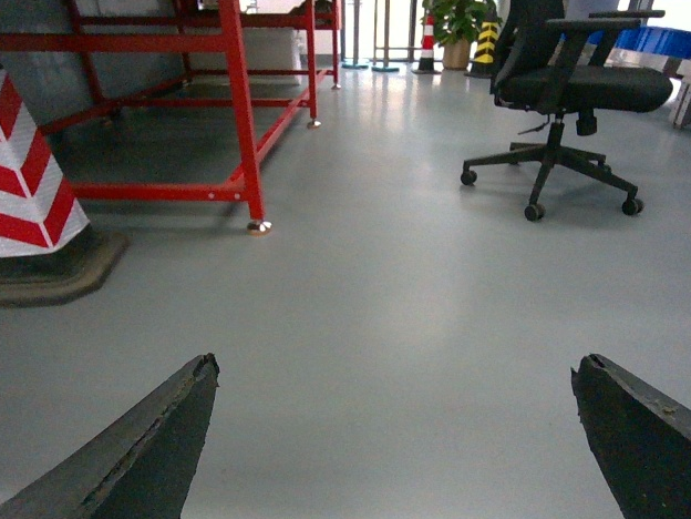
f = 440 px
What's the depth of the spot at pixel x=620, y=471 in this frame? Tell me briefly.
Answer: The depth of the spot at pixel x=620, y=471 is 0.083 m.
Depth to the spot at pixel x=585, y=390, please. Tell me briefly.
Answer: The spot at pixel x=585, y=390 sits 0.093 m from the camera.
What's the distance to the spot at pixel x=475, y=181 from the camera position? Use a full sentence.
Answer: The spot at pixel x=475, y=181 is at a depth of 1.812 m.
Need the farther of the spot at pixel x=418, y=437 and the spot at pixel x=10, y=187 from the camera. Use a full sentence.
Answer: For the spot at pixel x=418, y=437 versus the spot at pixel x=10, y=187, the deeper object is the spot at pixel x=10, y=187.
What depth does the camera see the spot at pixel x=476, y=200 at? Use a full sentence.
Answer: Measured from the camera, the spot at pixel x=476, y=200 is 1.663 m away.
How far into the scene is the spot at pixel x=16, y=125, counting from the camera? Use a full sentence.
Answer: Measured from the camera, the spot at pixel x=16, y=125 is 1.058 m away.
